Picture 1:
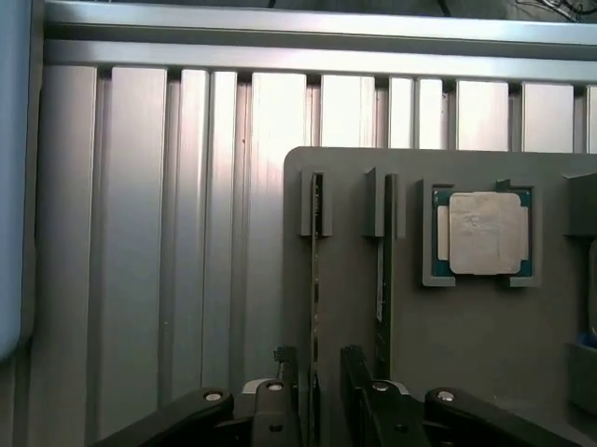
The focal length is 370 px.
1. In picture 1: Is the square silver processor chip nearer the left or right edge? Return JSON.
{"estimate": "right"}
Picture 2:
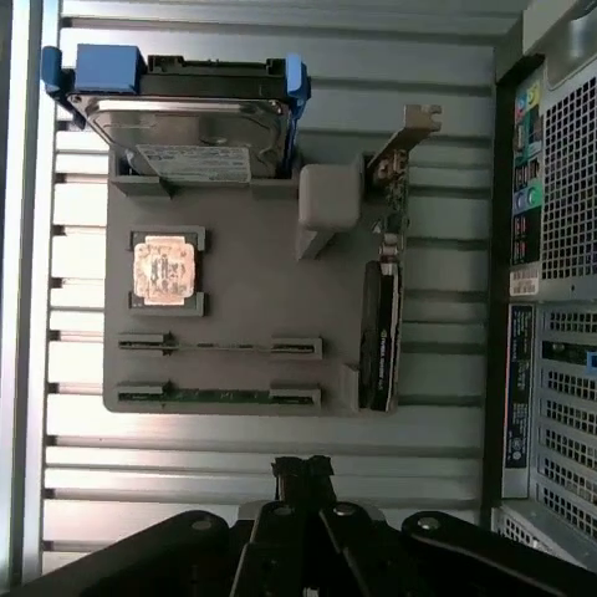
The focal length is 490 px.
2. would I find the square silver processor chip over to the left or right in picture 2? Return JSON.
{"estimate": "left"}
